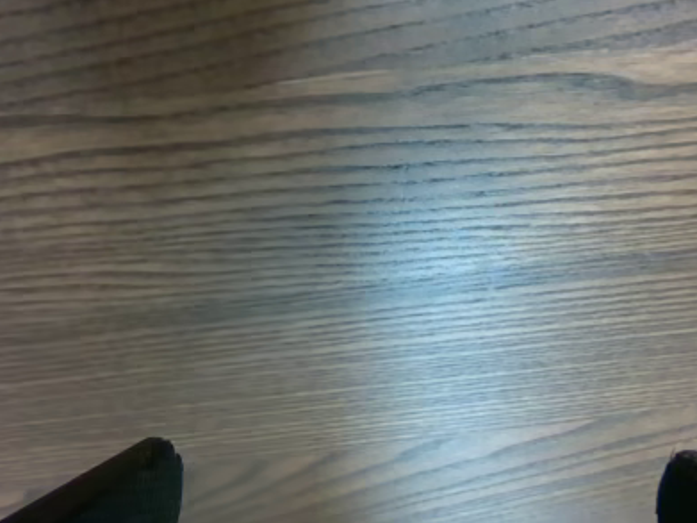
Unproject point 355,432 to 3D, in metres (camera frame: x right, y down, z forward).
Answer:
(0.004, 0.073, 0.250)

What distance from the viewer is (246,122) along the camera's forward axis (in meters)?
0.17

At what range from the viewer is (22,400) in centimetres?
23.7

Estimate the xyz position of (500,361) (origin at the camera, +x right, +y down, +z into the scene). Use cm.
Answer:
(6.0, 4.0, 22.5)

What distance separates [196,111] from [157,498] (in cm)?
10.9

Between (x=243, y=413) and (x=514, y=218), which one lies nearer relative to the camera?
(x=514, y=218)

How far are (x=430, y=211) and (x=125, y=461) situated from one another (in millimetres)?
122

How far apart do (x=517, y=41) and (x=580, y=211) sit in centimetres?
6.1

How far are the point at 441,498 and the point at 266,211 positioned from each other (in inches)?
6.98

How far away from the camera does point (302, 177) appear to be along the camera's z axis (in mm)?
179

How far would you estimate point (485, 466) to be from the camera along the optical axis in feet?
0.87

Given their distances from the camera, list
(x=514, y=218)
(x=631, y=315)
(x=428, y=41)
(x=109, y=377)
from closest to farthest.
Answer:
(x=428, y=41)
(x=514, y=218)
(x=631, y=315)
(x=109, y=377)

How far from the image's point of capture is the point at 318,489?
0.901ft

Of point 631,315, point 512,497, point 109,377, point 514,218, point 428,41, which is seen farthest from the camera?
point 512,497

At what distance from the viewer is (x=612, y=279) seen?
199 millimetres

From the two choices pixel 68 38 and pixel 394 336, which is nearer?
pixel 68 38

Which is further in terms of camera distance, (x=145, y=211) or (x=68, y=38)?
(x=145, y=211)

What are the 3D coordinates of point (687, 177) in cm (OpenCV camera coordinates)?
(11.0, -2.7, 17.5)

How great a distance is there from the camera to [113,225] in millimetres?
190

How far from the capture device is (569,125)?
166 millimetres

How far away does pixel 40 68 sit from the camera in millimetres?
162

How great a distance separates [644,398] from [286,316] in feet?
0.52

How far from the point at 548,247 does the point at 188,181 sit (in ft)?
0.39
